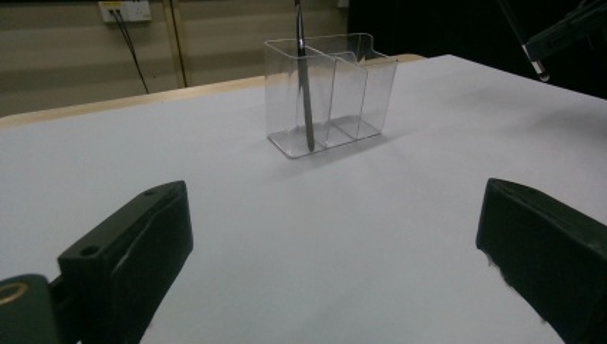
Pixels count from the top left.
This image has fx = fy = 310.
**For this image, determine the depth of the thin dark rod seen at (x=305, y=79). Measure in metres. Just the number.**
0.267

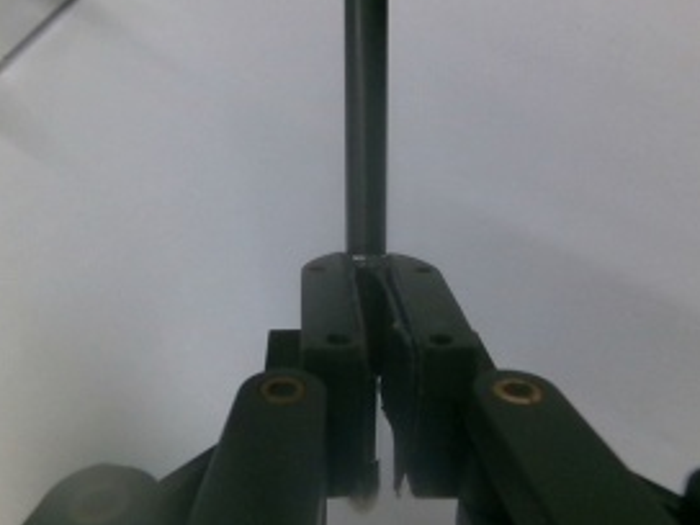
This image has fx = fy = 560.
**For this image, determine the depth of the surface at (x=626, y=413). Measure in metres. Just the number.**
0.150

